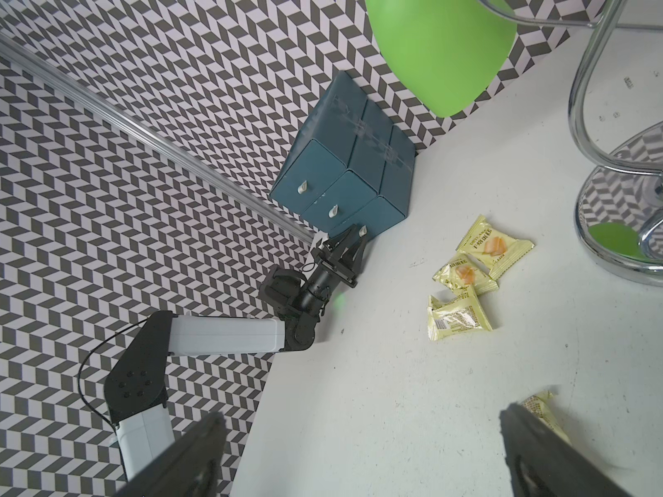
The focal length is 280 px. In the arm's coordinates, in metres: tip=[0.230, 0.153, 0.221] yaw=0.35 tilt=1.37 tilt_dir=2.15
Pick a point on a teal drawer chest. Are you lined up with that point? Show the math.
Teal drawer chest: at (343, 182)
Spot straight below the gripper: (585, 494)
Gap right in the image ≈ -0.117 m
Gap up in the image ≈ 0.414 m
Image right, in the arm's axes = (cos(yaw), sin(yaw)) = (cos(0.35), sin(0.35)) = (0.939, 0.343)
Image up, in the arm's axes = (-sin(yaw), cos(yaw)) = (-0.343, 0.939)
Move = gap right * image right + gap up * image up = -0.117 * (0.939, 0.343) + 0.414 * (-0.343, 0.939) = (-0.252, 0.349) m
New position = tip + move = (0.230, 0.153) + (-0.252, 0.349) = (-0.022, 0.502) m
Length of the move = sqrt((-0.252)^2 + 0.349^2) = 0.430 m
Lined up (within 0.02 m)? 0.430 >= 0.02, so no
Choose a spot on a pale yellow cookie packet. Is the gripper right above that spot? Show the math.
Pale yellow cookie packet: at (459, 316)
Spot straight below the gripper: (585, 494)
Gap right in the image ≈ -0.041 m
Gap up in the image ≈ 0.154 m
Image right, in the arm's axes = (cos(yaw), sin(yaw)) = (cos(0.35), sin(0.35)) = (0.939, 0.343)
Image up, in the arm's axes = (-sin(yaw), cos(yaw)) = (-0.343, 0.939)
Move = gap right * image right + gap up * image up = -0.041 * (0.939, 0.343) + 0.154 * (-0.343, 0.939) = (-0.091, 0.131) m
New position = tip + move = (0.230, 0.153) + (-0.091, 0.131) = (0.139, 0.284) m
Length of the move = sqrt((-0.091)^2 + 0.131^2) = 0.160 m
Lined up (within 0.02 m)? 0.160 >= 0.02, so no
